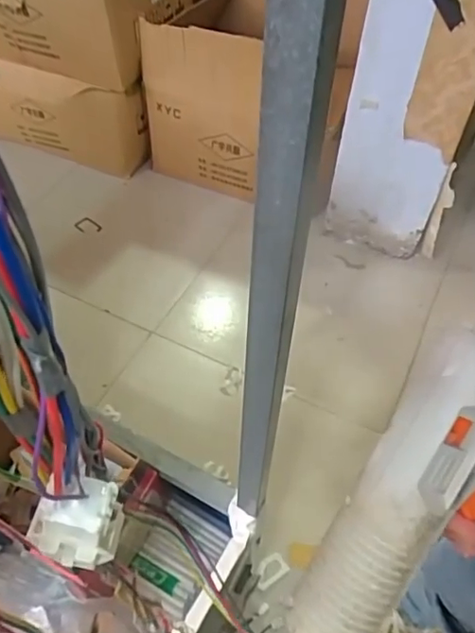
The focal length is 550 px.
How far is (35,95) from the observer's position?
62.69 inches

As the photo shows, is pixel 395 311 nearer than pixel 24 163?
Yes

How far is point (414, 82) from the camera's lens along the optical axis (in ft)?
3.894

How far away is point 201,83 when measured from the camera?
136.0cm

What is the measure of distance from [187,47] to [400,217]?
2.268 ft

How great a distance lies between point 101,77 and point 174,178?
36.2 cm

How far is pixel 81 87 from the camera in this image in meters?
1.516

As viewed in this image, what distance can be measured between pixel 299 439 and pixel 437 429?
3.254ft

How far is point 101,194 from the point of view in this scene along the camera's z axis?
166.4 centimetres

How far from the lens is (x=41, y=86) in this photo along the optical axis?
157.4cm

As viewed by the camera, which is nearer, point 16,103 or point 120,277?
point 120,277

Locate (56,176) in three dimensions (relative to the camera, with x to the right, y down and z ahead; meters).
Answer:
(-0.565, -0.438, 1.675)

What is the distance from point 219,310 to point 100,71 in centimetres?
72.8

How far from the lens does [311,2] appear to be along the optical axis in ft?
0.787

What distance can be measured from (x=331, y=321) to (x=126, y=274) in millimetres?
552

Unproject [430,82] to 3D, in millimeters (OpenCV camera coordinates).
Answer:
(407, -496, 1164)

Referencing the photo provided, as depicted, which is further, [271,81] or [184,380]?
[184,380]

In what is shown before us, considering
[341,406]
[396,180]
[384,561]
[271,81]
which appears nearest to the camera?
[384,561]

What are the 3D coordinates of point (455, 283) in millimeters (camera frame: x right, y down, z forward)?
(574, -87, 1471)

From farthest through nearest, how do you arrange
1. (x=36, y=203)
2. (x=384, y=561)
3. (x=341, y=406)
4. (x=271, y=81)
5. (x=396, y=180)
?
(x=36, y=203)
(x=396, y=180)
(x=341, y=406)
(x=271, y=81)
(x=384, y=561)

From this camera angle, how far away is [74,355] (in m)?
1.296

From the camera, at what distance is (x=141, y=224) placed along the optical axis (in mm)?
1664

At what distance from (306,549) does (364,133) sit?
920 mm
